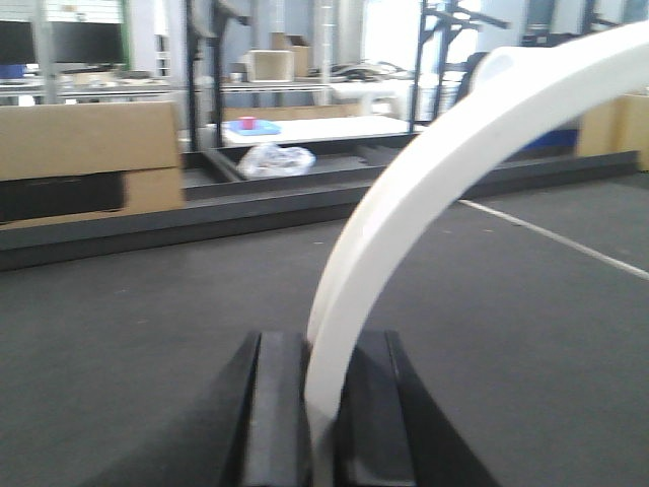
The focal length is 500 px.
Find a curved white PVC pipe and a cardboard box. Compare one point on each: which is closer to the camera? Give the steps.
Curved white PVC pipe: pixel (591, 70), depth ≈ 7.8 cm
Cardboard box: pixel (88, 161), depth ≈ 87.8 cm
Depths: 7.8 < 87.8
Answer: curved white PVC pipe
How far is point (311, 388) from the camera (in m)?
0.091
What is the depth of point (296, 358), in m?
0.098
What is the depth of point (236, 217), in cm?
99.8
